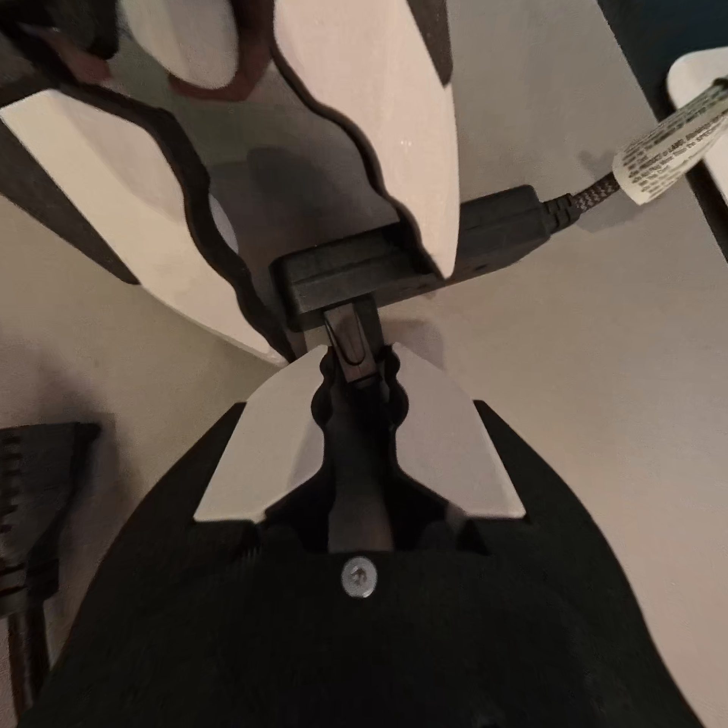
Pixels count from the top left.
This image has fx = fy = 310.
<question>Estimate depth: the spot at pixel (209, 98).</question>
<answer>10.8 centimeters, roughly.</answer>
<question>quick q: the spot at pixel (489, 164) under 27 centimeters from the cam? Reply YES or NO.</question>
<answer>YES</answer>
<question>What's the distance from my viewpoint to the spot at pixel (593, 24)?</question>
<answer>Estimated at 19.9 centimeters.</answer>
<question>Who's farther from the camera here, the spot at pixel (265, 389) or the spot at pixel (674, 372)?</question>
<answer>That would be the spot at pixel (674, 372).</answer>
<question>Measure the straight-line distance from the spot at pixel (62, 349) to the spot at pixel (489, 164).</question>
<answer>My estimate is 24.1 centimeters.</answer>
